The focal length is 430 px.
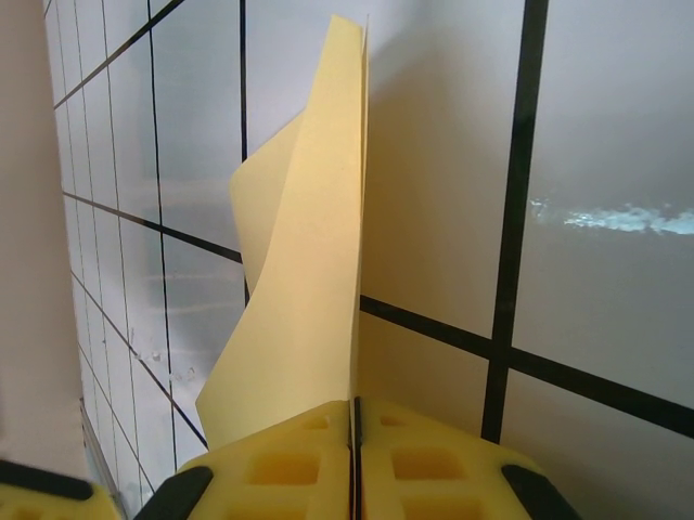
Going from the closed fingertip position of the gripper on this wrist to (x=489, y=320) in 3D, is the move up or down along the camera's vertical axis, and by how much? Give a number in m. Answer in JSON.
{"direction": "up", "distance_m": 0.024}

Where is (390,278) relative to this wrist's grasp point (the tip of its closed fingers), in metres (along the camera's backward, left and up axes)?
(-0.003, -0.008, 0.031)

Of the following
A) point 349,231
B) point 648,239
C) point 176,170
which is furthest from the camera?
point 176,170

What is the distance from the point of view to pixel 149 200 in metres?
0.239

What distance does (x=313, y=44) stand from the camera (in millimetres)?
109

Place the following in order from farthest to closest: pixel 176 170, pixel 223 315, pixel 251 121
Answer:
pixel 176 170 > pixel 223 315 > pixel 251 121

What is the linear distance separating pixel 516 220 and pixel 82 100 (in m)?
0.410

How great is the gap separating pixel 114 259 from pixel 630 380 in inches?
13.75

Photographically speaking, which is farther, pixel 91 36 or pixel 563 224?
pixel 91 36

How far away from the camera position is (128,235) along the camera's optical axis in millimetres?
287

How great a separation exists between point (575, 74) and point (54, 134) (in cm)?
63.4

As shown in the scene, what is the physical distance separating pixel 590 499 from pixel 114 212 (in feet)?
1.088

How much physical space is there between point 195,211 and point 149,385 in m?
0.160

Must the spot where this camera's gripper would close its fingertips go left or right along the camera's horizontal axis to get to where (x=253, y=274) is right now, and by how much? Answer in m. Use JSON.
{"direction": "left", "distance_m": 0.034}

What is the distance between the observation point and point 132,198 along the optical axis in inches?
10.50

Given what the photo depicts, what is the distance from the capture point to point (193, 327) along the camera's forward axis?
0.204 metres

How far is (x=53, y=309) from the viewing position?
0.574 m

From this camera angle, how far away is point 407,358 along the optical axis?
0.095m

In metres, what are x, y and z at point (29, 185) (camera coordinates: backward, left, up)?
(-0.533, 0.398, 0.099)

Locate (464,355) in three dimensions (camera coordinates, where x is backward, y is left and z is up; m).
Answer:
(-0.083, -0.023, -0.018)

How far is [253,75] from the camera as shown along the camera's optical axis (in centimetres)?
13.4

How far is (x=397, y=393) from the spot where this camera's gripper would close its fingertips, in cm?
1.2

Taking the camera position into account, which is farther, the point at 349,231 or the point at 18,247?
the point at 18,247

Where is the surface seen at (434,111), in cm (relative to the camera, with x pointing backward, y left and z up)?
(-8.2, -1.7, 3.0)

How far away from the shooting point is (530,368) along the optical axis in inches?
2.86

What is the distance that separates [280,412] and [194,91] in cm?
12.9

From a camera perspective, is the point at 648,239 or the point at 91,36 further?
the point at 91,36
